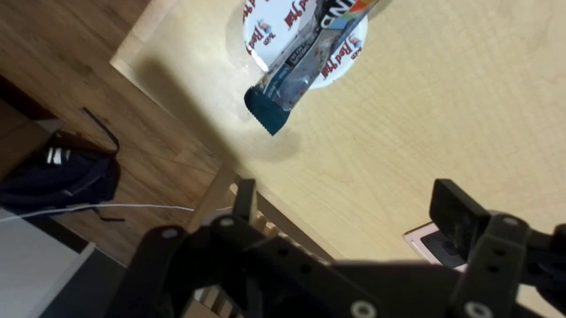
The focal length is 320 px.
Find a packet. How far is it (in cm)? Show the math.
Pixel: (272, 97)
Endpoints: (291, 41), (323, 66)
Span in pixels = √((323 - 291)² + (66 - 41)²) = 41 px
Physical span ≈ 3.1 cm
Depth = focal length × physical span / span in pixels = 320 × 3.1 / 41 = 24.2 cm
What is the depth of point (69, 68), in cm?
131.3
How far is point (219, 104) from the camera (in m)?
0.40
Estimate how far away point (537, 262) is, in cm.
11.2
